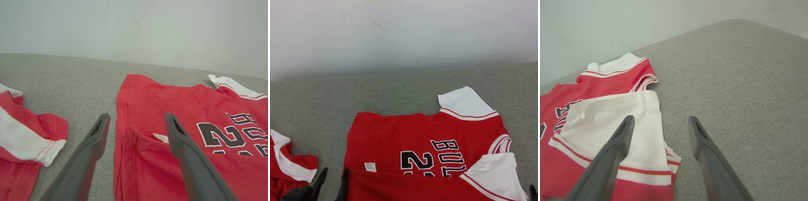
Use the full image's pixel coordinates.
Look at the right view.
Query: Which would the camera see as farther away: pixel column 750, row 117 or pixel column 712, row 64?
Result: pixel column 712, row 64
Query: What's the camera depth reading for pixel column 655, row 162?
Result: approx. 0.141 meters
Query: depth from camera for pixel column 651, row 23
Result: approx. 0.544 meters
